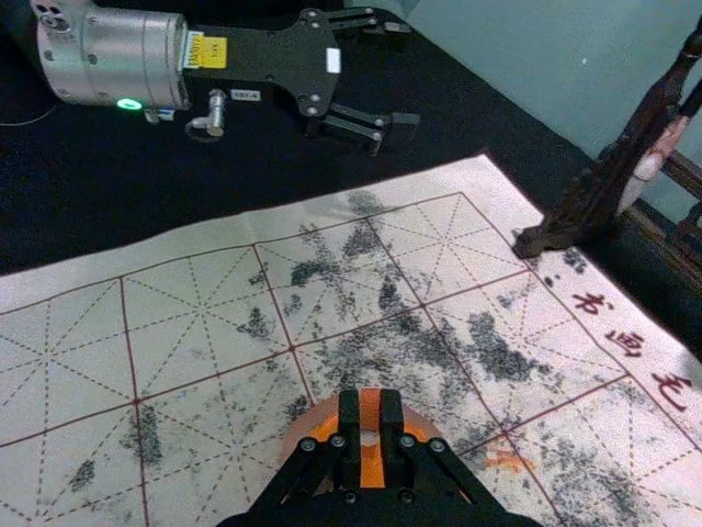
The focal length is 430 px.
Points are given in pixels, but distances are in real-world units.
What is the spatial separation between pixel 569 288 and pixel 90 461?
334 millimetres

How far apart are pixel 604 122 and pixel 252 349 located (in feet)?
1.292

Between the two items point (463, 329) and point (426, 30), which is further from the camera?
point (426, 30)

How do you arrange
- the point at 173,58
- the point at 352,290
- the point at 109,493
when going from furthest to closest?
1. the point at 352,290
2. the point at 173,58
3. the point at 109,493

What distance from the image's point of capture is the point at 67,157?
40.2 cm

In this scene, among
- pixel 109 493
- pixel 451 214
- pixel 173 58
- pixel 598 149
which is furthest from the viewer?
pixel 598 149

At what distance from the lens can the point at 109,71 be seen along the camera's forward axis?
0.815ft

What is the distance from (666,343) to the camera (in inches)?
11.59

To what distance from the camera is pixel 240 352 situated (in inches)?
11.00

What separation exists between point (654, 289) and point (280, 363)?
0.931 ft

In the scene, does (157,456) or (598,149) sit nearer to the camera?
(157,456)

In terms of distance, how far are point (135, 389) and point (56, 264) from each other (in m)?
0.131

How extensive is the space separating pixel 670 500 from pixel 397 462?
19.7cm

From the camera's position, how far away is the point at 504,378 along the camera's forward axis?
27.5cm

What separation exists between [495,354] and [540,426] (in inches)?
2.02

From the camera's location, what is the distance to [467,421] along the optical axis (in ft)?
0.838

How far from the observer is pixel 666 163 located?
0.865ft

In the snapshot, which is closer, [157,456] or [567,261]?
[157,456]

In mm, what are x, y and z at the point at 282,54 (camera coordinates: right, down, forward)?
(-41, -131, 268)

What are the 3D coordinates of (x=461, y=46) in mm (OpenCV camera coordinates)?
(150, -290, 572)

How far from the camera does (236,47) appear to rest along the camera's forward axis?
0.265 meters

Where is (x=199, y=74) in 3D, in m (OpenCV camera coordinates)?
(-0.090, -0.114, 0.258)

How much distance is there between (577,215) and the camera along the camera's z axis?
32.5 cm
